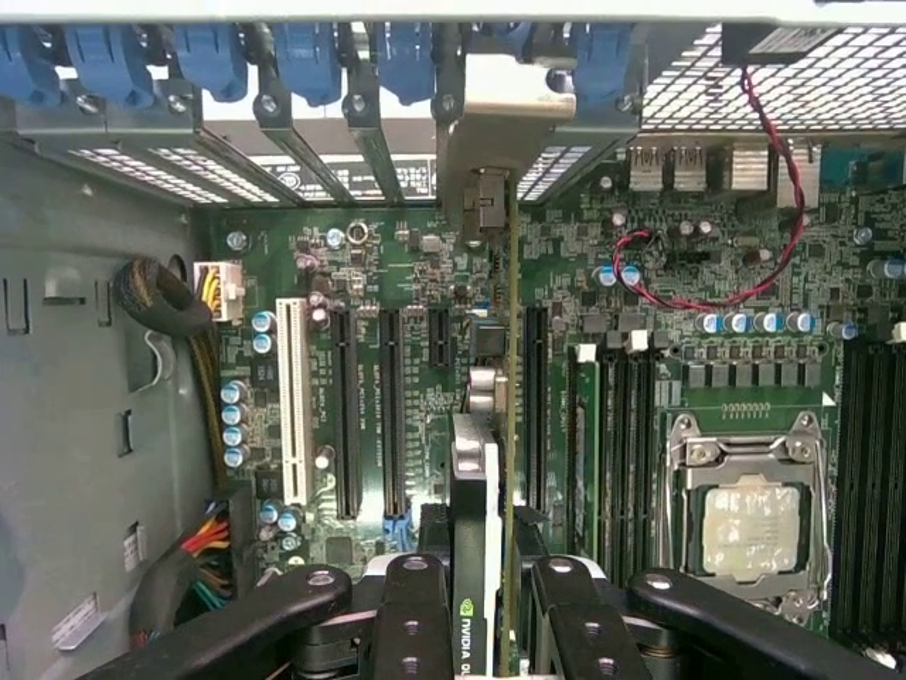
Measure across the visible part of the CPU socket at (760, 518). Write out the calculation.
True size ≈ 7.3 cm
Edges: (664, 520), (825, 518)
Apparent size = √((825 - 664)² + (520 - 518)²) = 161 px
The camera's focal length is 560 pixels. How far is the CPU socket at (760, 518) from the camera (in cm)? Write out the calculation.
Depth = focal length × true size / apparent size = 560 × 7.3 / 161 = 25.4 cm
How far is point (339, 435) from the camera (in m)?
0.239
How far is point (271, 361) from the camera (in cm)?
23.5
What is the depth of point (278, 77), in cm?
12.3
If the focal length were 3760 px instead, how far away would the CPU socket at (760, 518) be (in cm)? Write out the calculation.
Depth = focal length × true size / apparent size = 3760 × 7.3 / 161 = 170.5 cm
